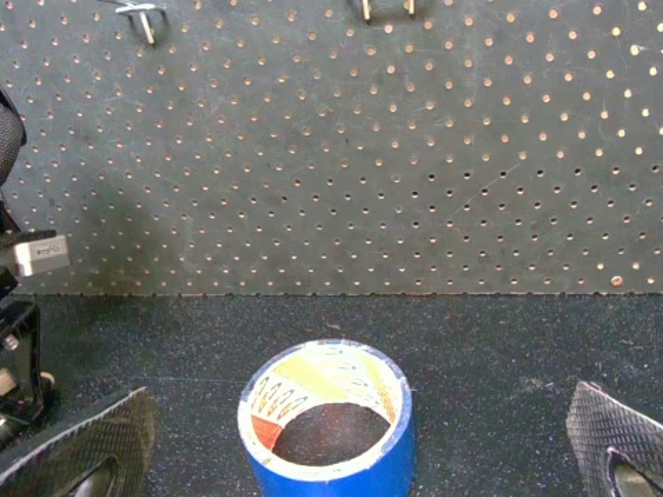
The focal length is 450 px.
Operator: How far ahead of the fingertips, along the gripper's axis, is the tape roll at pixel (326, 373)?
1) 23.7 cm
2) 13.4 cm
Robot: 2)
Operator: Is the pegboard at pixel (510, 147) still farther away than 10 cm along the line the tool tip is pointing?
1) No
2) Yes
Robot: 2)
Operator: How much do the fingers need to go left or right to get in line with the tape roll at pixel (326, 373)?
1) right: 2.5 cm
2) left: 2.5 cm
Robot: 2)
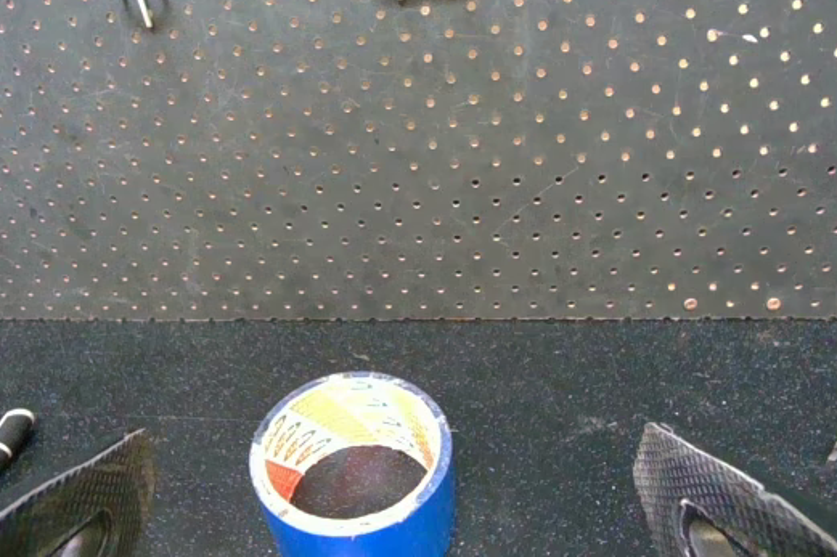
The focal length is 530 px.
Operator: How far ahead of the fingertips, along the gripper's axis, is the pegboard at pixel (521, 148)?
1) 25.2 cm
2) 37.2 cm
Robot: 1)
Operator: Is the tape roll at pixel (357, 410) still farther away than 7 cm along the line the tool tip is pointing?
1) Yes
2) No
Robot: 1)
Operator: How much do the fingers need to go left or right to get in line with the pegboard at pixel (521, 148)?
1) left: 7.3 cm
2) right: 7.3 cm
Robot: 2)
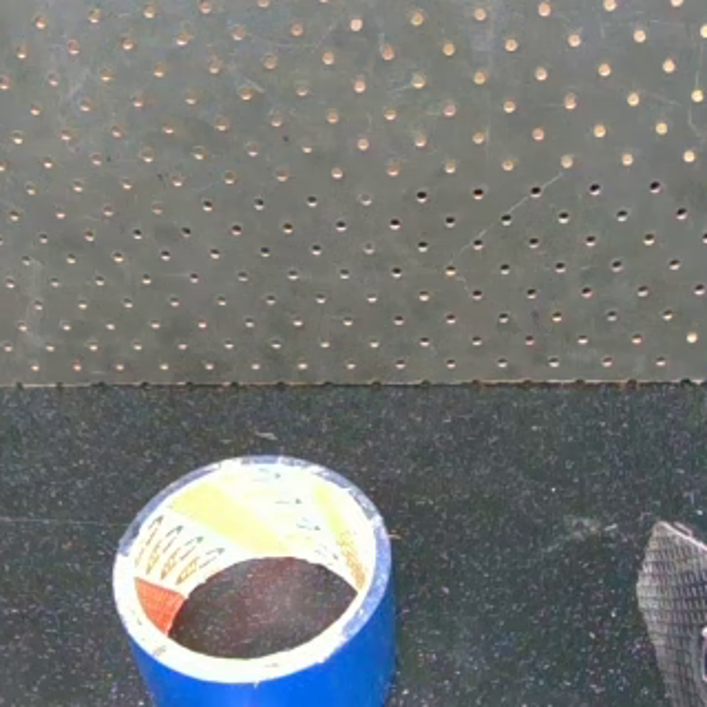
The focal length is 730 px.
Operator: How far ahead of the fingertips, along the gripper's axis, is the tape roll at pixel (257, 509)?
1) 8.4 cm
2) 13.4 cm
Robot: 2)
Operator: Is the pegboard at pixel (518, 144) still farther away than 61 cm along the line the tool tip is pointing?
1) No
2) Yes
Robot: 1)
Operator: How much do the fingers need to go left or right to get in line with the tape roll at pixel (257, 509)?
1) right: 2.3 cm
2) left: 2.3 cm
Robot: 2)
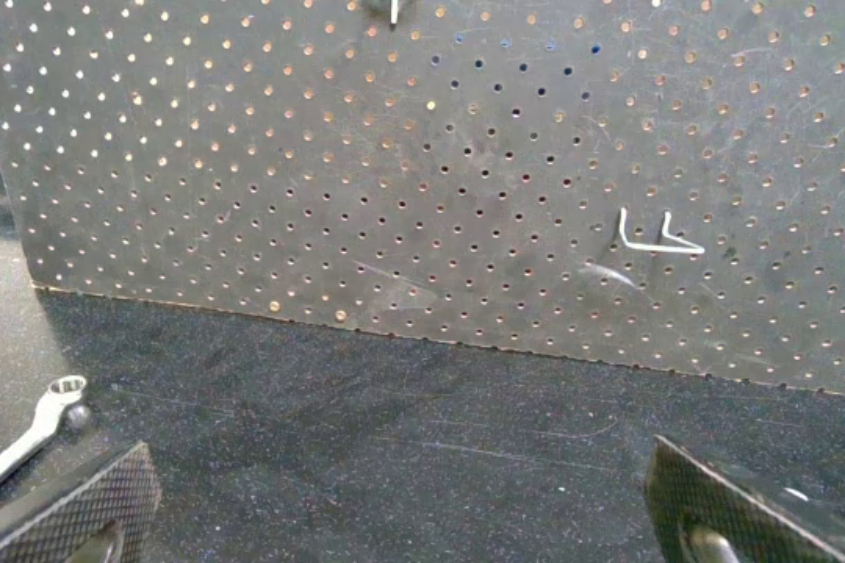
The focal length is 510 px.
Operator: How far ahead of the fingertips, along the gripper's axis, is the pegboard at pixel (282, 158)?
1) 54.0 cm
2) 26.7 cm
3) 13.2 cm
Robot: 2)
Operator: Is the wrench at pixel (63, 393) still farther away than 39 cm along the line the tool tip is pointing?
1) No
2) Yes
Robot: 1)
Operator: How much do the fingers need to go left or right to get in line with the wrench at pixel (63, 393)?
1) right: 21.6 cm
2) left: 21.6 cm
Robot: 2)
